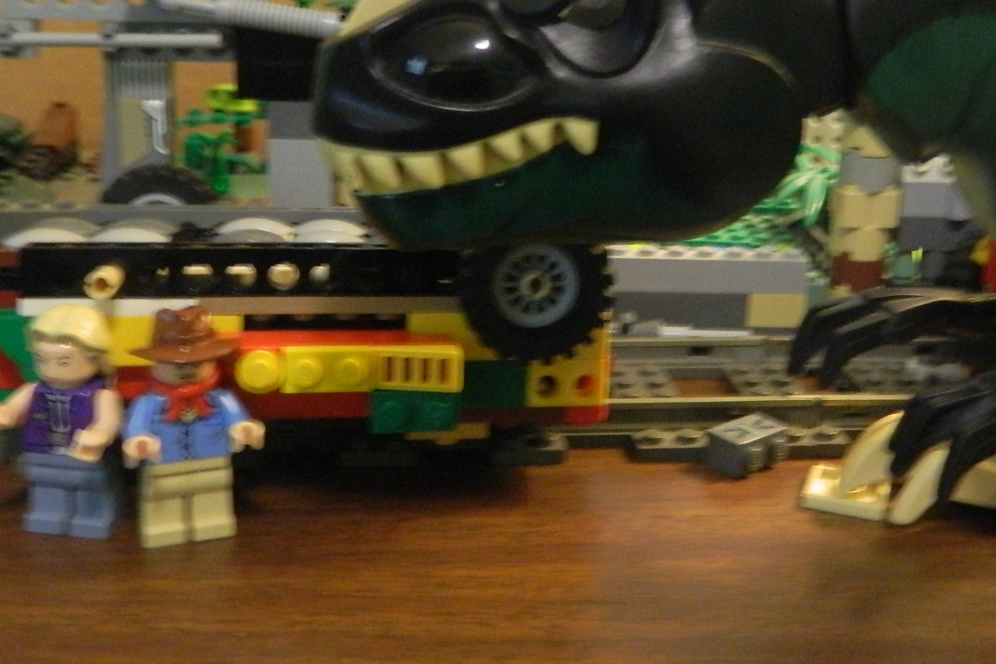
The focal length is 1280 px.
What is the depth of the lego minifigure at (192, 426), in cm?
22.8
